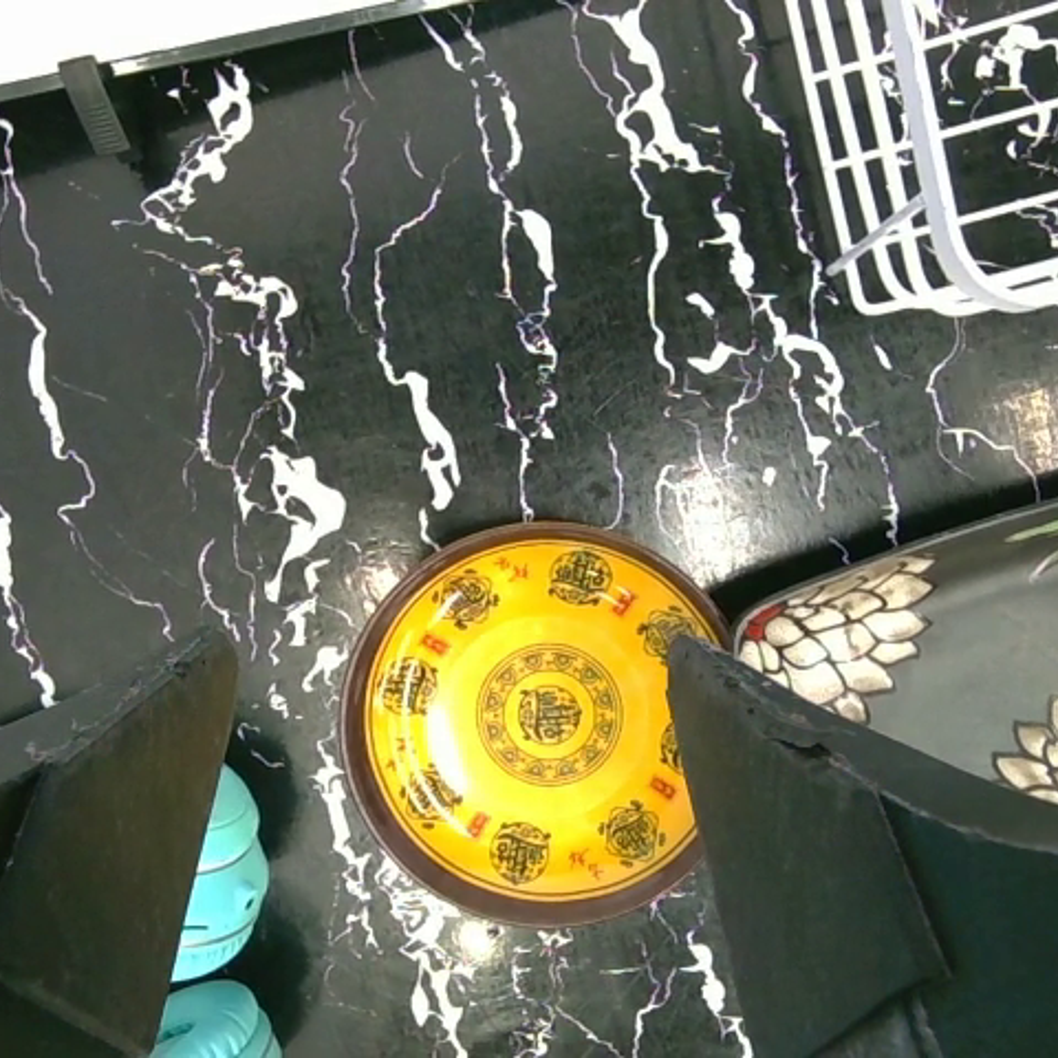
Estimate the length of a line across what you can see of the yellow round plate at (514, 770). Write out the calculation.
Real size ≈ 15.2 cm
Opposite edges: (501, 920), (555, 523)
Apparent size = sqrt((555 - 501)^2 + (920 - 523)^2) = 401 px
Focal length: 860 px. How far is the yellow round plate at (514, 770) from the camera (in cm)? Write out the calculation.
Depth = focal length * real size / apparent size = 860 * 15.2 / 401 = 32.6 cm
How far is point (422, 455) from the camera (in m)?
0.33
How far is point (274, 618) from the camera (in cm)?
33.3
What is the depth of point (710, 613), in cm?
31.0
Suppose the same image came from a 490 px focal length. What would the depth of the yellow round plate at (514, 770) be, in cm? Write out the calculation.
Depth = focal length * real size / apparent size = 490 * 15.2 / 401 = 18.6 cm
